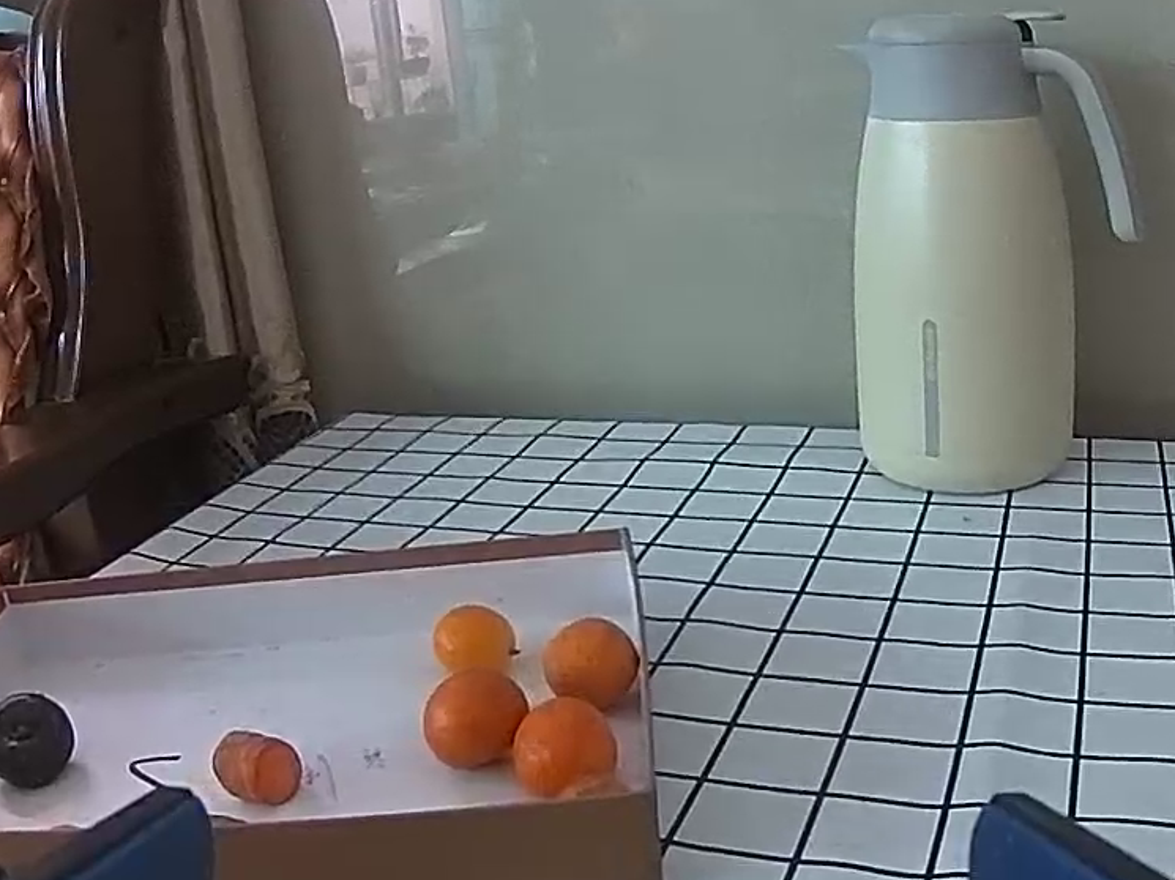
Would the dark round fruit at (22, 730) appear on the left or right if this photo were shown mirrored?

right

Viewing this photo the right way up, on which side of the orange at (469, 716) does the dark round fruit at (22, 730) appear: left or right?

left

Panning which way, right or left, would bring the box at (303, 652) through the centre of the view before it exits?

left

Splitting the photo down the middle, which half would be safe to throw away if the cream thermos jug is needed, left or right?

left

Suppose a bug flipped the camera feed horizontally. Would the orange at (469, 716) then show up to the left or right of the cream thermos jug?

right

